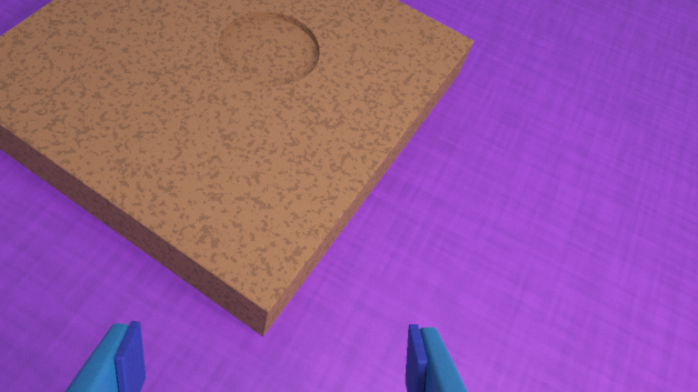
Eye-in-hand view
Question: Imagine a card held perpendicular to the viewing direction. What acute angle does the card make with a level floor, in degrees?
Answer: 33

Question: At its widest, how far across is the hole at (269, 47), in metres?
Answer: 0.05

